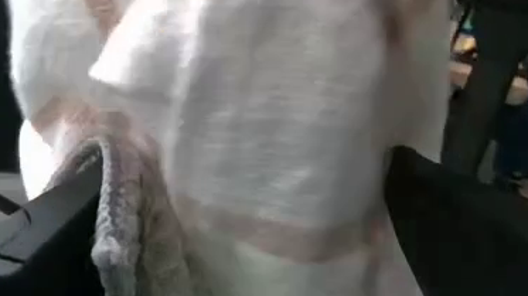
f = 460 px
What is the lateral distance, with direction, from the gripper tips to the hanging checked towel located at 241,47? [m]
Left by 0.005 meters.

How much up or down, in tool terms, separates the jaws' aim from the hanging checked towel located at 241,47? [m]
Up by 0.033 meters.

